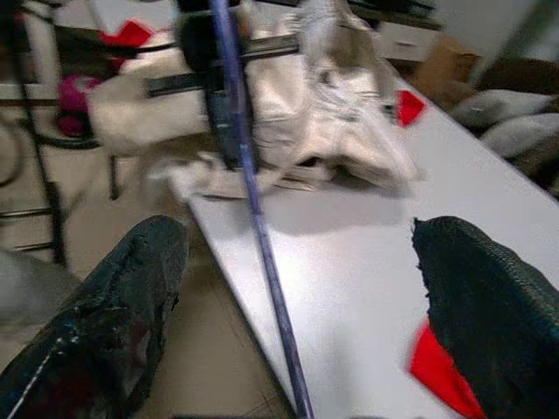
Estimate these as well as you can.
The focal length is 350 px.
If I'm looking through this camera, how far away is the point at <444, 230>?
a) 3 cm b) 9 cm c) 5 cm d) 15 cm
b
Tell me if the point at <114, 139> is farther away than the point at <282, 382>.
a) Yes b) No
a
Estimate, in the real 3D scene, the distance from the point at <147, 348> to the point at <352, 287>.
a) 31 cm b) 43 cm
a
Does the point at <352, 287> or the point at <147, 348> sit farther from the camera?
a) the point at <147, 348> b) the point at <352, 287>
b
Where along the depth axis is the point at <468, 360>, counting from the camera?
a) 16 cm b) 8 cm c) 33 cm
b
